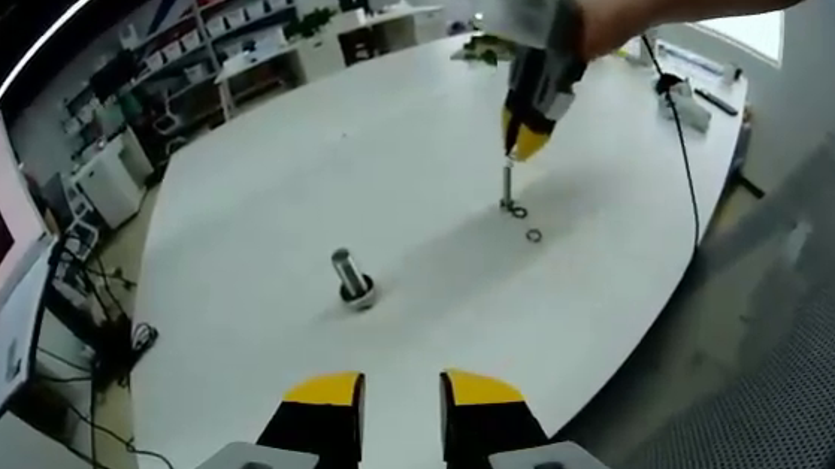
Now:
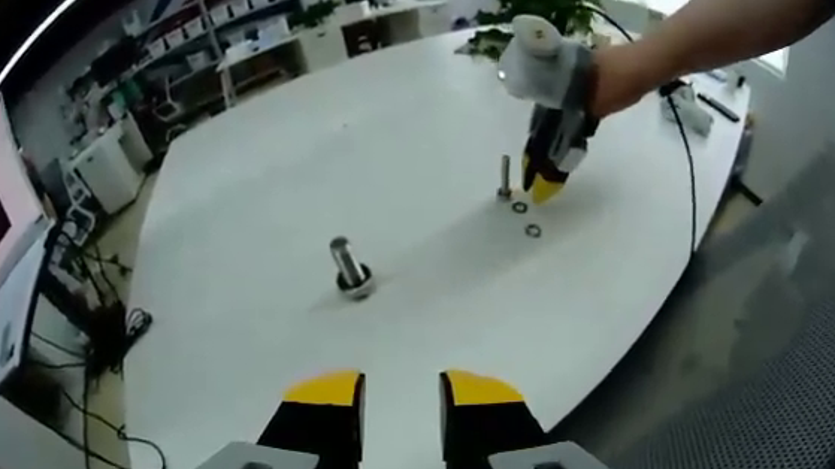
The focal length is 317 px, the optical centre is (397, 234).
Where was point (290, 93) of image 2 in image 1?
[289, 103]
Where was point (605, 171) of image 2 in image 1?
[605, 171]
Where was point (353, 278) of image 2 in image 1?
[355, 289]
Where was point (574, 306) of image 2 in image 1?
[576, 310]
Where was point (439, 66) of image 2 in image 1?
[436, 72]
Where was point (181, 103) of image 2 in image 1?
[180, 116]
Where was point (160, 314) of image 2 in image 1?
[166, 328]
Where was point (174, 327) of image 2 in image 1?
[179, 341]
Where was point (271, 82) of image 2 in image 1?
[270, 93]
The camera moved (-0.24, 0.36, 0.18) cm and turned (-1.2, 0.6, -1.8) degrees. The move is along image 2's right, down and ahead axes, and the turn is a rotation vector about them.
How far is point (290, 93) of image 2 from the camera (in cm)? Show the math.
Match in image 1: (289, 103)
Lens distortion: too large to triangulate
Depth by eye ≈ 88.3 cm
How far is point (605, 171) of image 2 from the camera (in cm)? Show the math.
Match in image 1: (605, 171)
Lens distortion: too large to triangulate
Depth by eye ≈ 38.1 cm
